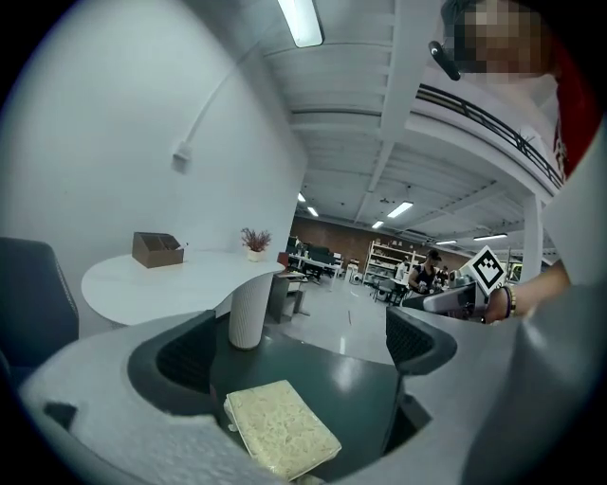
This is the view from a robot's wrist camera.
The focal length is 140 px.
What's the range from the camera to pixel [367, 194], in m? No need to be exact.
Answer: about 3.14 metres
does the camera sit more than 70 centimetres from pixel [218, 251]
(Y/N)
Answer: Y
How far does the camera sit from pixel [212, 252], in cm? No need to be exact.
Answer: about 97 centimetres
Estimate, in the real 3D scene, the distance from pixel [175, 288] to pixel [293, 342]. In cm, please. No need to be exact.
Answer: about 126 centimetres
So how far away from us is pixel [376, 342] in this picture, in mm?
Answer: about 1826 millimetres
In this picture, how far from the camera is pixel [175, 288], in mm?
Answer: about 367 millimetres
